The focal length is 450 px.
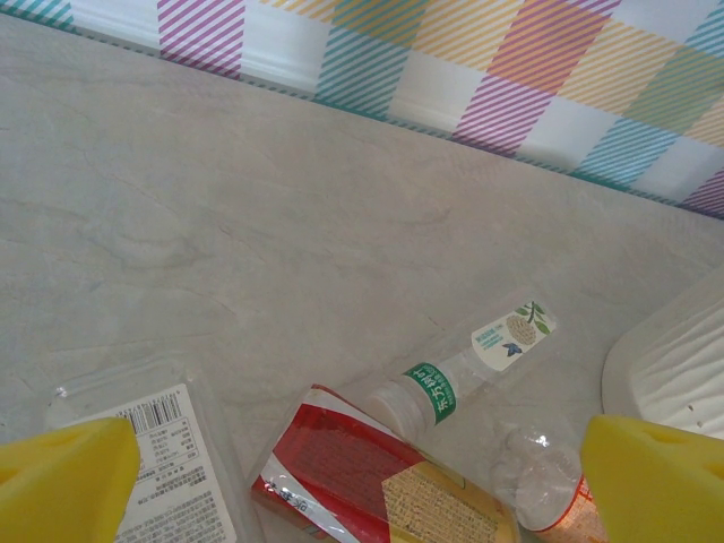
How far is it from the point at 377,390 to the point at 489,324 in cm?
9.4

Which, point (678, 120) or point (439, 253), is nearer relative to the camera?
point (439, 253)

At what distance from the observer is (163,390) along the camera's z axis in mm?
236

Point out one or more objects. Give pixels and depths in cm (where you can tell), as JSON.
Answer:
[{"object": "flat barcode wrapper", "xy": [170, 463], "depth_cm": 21.9}, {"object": "red snack package", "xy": [338, 463], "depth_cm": 22.7}, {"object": "green band", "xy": [434, 389]}]

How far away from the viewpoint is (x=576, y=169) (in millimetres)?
579

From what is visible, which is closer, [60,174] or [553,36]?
[60,174]

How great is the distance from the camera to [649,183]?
591mm

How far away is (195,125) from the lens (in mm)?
429

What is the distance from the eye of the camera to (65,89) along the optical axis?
40.9cm

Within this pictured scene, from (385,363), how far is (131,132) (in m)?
0.307

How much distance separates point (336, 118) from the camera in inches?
19.51

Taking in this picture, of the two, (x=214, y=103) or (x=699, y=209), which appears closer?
(x=214, y=103)

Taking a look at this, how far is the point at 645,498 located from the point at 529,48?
493 millimetres

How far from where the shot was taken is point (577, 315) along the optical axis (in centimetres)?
42.5

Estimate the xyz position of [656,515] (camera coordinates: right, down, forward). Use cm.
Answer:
(4.9, 4.0, 7.2)

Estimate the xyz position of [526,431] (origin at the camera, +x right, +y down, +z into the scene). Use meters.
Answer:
(0.106, 0.098, 0.273)

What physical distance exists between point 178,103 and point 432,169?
27.3cm

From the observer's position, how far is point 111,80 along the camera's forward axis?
433 millimetres
